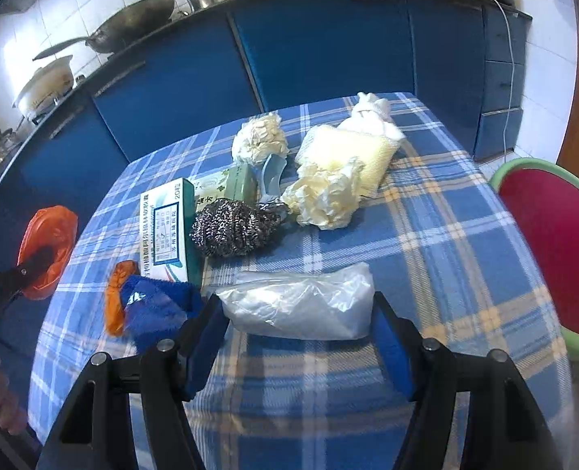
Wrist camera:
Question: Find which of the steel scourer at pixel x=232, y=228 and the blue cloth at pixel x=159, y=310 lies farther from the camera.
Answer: The steel scourer is deeper.

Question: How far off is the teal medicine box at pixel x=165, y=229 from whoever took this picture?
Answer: Depth: 17.9 cm.

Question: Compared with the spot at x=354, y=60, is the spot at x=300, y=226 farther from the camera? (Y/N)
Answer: N

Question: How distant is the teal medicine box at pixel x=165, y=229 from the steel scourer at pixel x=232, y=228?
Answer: About 6.2 cm.

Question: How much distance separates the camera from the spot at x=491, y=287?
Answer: The camera is 11.3 cm from the spot at x=491, y=287.

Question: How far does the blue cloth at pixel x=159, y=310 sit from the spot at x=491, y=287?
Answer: Close to 20.6 cm.

